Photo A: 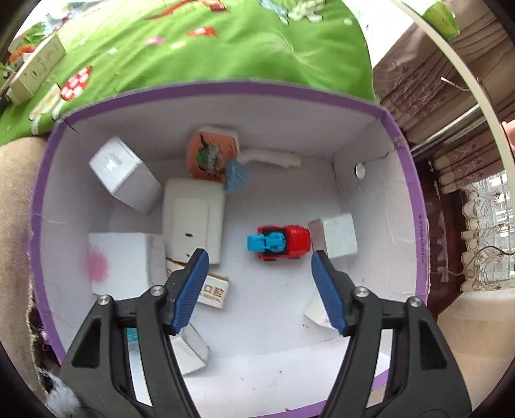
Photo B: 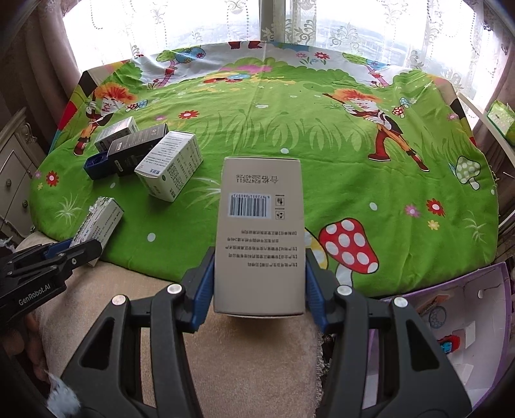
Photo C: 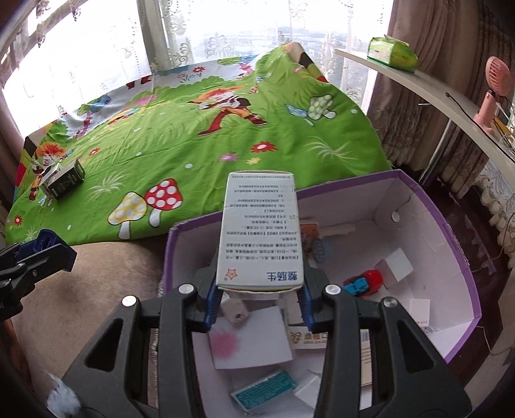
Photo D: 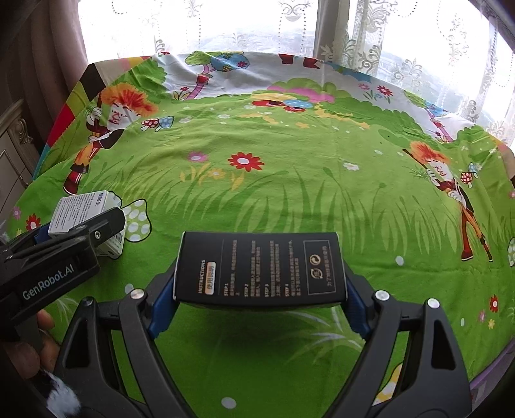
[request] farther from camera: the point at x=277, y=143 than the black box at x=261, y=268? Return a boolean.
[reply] true
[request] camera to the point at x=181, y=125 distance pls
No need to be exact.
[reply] 275 mm
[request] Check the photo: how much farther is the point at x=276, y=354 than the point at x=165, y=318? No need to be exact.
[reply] 32 mm
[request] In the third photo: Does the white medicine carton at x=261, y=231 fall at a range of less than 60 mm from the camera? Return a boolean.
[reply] false
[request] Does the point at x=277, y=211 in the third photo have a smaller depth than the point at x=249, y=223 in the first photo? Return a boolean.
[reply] true
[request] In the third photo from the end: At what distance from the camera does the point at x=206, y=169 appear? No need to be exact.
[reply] 222 mm
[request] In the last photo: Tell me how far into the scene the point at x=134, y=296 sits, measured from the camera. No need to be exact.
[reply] 65 mm
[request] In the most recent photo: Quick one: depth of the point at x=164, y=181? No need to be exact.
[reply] 195 mm
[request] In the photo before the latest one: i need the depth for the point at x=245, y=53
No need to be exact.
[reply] 576 mm
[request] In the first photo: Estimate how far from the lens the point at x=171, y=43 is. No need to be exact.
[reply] 227 mm
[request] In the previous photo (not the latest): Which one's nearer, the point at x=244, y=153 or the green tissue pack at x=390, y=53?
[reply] the point at x=244, y=153
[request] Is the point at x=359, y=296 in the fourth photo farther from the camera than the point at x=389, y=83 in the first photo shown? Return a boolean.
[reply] false
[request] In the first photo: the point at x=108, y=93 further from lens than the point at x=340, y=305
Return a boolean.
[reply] true
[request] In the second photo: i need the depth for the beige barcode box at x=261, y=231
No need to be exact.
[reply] 103 mm
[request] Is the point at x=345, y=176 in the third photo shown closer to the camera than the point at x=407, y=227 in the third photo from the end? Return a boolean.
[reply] false
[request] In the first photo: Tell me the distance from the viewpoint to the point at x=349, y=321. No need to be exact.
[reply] 58 mm
